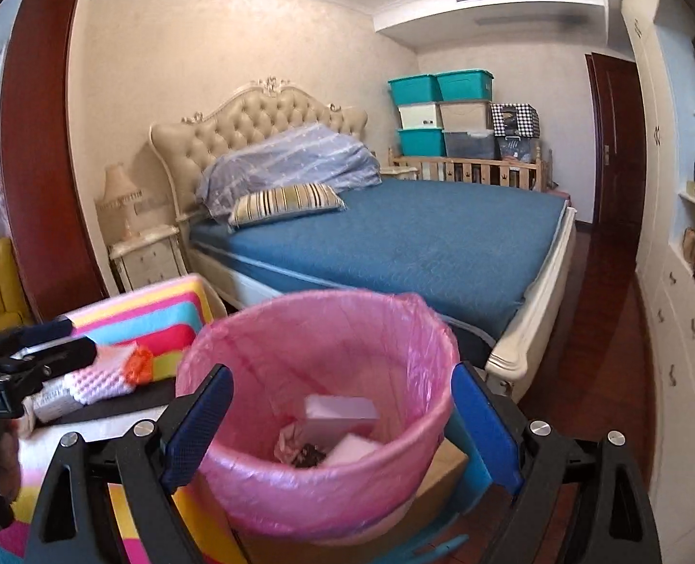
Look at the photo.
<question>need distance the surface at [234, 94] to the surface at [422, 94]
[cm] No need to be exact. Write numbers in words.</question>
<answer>two hundred one centimetres</answer>
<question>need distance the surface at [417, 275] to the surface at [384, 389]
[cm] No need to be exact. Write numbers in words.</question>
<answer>thirty-nine centimetres</answer>
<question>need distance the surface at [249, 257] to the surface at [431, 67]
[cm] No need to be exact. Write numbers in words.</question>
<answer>three hundred eighty-eight centimetres</answer>
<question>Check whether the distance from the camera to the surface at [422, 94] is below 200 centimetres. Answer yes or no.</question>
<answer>no</answer>
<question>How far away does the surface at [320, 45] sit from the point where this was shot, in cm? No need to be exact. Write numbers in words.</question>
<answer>two hundred twenty-nine centimetres</answer>
